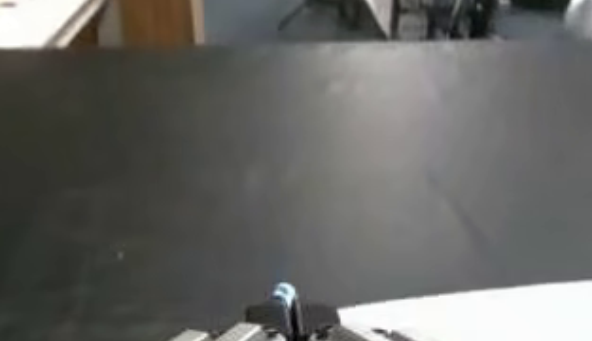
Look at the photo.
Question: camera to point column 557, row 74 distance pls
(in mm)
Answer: Looks like 472 millimetres.

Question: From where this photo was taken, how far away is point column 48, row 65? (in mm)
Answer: Estimated at 485 millimetres.

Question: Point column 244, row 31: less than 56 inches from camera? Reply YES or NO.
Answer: NO

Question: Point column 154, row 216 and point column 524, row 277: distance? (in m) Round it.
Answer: They're about 0.17 metres apart.

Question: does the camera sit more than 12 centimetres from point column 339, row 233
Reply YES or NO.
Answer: YES

